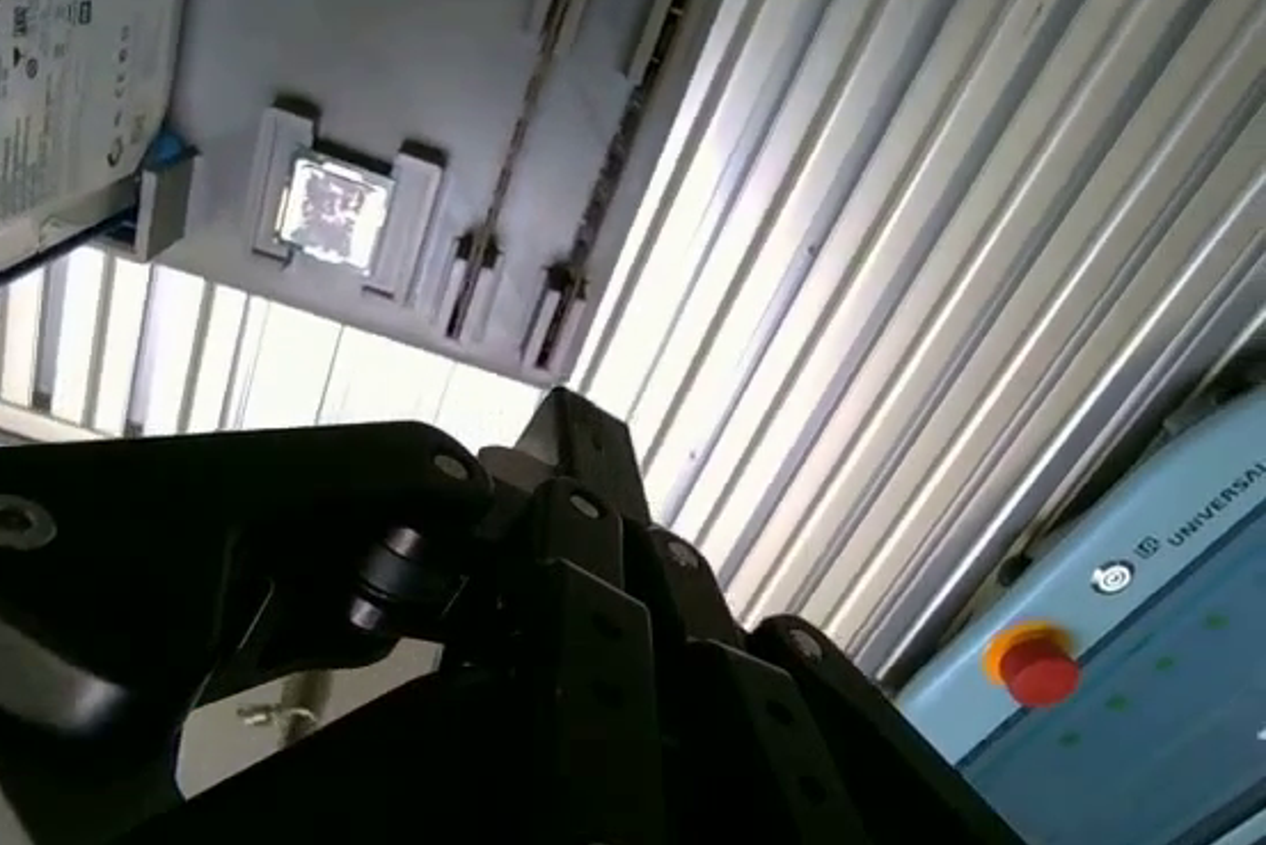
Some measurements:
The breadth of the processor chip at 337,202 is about 0.037 m.
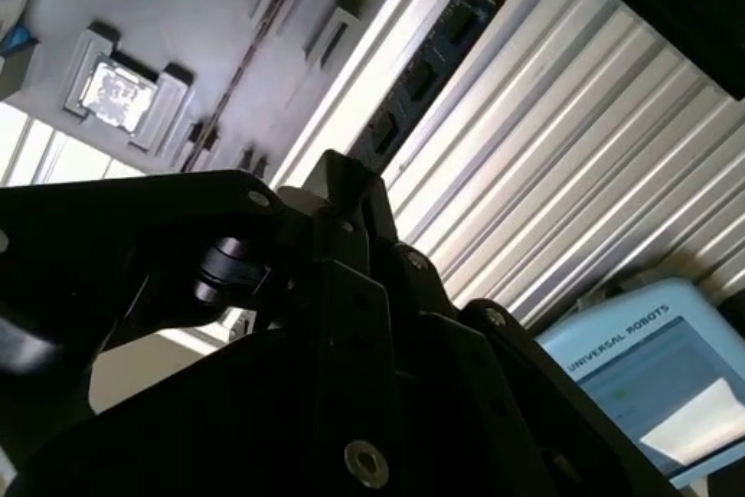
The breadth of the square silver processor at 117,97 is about 0.037 m.
